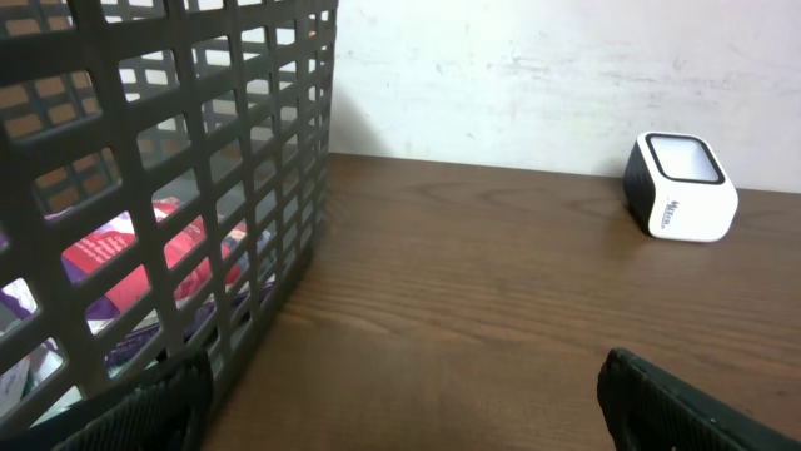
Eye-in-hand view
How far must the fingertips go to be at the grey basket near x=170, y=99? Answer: About 12.8 cm from the grey basket.
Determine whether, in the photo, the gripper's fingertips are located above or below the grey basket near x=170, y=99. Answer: In the photo, the gripper's fingertips are below the grey basket near x=170, y=99.
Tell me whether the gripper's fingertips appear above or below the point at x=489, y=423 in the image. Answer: The gripper's fingertips appear above the point at x=489, y=423 in the image.
